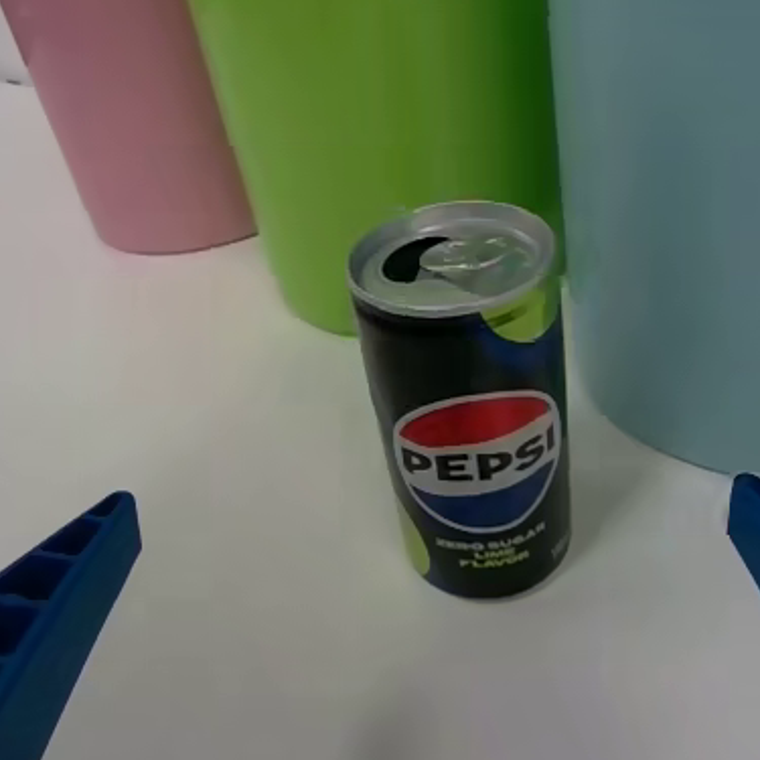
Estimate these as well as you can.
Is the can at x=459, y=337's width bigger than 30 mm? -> yep
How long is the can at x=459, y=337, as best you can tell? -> 11.3 cm
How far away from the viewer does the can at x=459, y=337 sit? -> 18.1 cm
